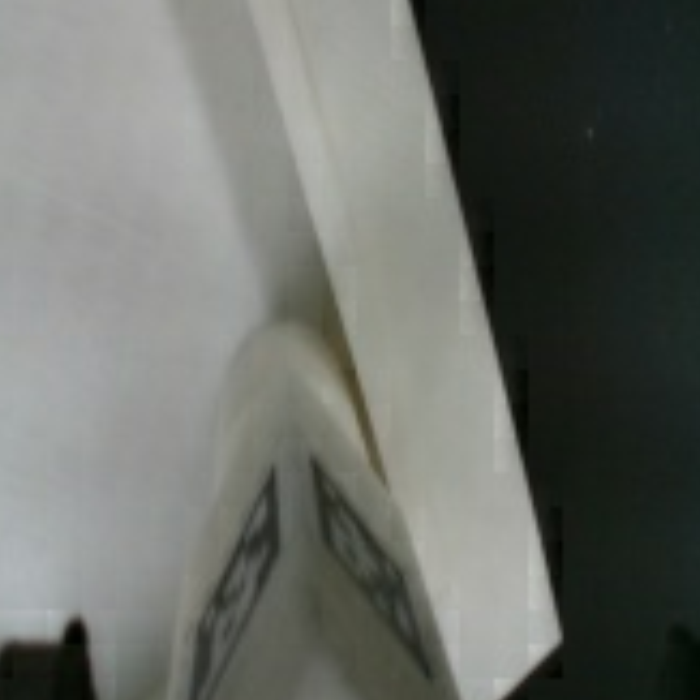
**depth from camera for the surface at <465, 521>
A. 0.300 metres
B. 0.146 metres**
B

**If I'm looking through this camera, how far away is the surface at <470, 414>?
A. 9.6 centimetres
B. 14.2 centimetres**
B

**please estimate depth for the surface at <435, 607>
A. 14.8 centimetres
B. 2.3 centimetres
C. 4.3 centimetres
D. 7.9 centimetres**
A

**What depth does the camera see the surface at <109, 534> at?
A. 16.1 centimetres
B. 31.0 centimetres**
A

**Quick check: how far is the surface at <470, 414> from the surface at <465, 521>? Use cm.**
1.4 centimetres

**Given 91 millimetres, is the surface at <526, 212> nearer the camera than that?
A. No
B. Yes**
A

